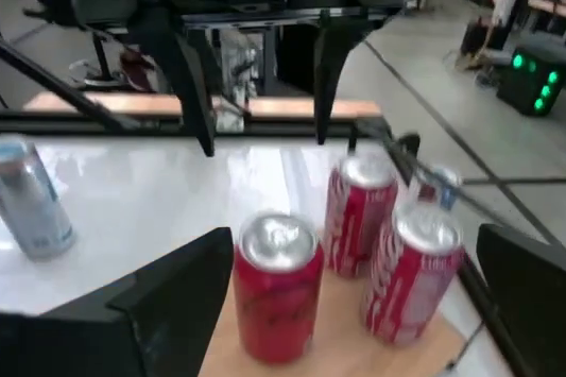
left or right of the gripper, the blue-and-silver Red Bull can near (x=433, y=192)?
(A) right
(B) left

A

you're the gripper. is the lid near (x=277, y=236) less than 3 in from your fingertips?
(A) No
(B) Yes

A

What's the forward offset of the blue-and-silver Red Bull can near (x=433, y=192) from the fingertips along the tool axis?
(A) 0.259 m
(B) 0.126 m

A

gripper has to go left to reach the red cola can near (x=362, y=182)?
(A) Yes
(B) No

B

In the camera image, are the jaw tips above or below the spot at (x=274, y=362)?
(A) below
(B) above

B

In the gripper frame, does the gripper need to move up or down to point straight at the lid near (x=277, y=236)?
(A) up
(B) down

B

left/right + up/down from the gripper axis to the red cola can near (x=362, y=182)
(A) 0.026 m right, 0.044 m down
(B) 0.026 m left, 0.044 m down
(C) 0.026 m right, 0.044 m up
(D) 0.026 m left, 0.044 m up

A

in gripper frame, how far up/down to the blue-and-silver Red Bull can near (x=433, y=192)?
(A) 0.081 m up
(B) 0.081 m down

B

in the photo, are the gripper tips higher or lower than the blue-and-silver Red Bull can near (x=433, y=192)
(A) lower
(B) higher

A

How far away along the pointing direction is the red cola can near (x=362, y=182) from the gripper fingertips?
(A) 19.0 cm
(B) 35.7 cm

A

